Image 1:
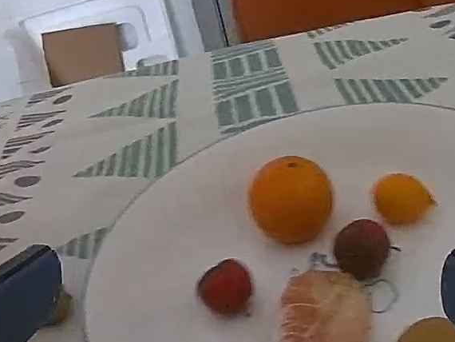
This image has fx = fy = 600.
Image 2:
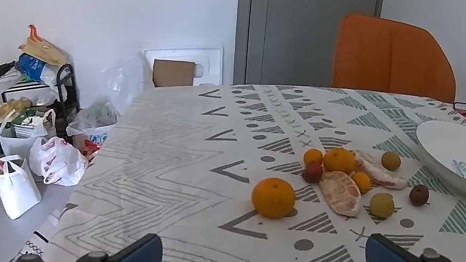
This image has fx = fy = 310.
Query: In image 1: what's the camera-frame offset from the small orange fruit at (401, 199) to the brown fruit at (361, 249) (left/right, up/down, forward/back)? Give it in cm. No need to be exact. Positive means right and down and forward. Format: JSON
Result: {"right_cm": -2, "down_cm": 2, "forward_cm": -3}
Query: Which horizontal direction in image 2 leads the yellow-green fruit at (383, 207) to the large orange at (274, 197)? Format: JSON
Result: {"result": "left"}
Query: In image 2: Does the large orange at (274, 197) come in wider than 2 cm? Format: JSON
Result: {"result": true}
